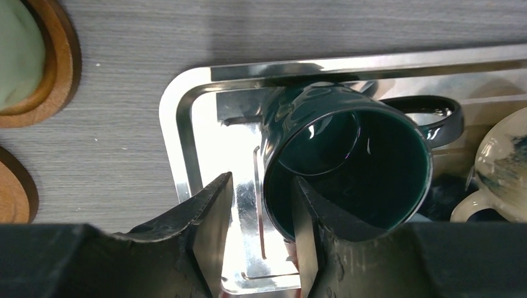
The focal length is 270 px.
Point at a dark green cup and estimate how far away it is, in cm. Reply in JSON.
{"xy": [343, 139], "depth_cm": 21.2}
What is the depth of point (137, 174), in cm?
22.4
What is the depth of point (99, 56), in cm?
18.5
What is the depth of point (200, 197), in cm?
10.5
